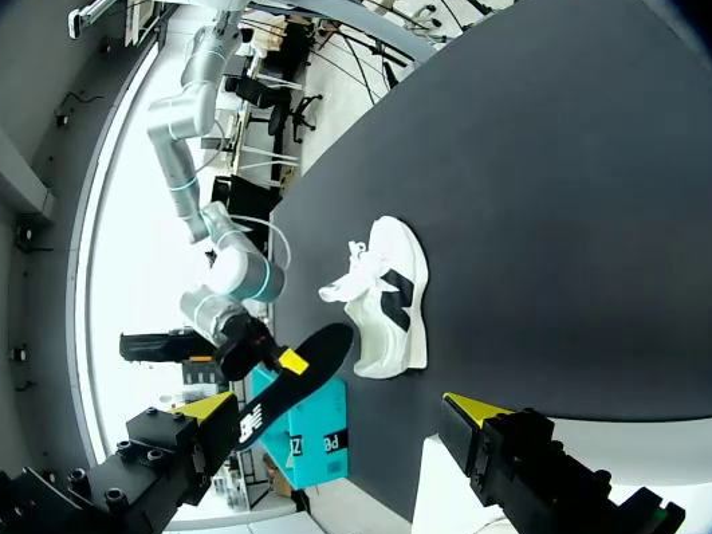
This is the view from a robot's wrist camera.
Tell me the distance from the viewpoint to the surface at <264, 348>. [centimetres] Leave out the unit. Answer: 43.3
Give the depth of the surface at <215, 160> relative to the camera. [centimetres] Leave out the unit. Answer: 339.5
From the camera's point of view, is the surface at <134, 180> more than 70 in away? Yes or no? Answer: Yes.
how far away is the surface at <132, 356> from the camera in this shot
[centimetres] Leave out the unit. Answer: 175.2
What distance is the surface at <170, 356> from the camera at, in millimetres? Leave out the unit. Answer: 1987
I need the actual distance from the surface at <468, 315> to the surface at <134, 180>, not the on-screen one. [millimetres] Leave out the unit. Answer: 3990
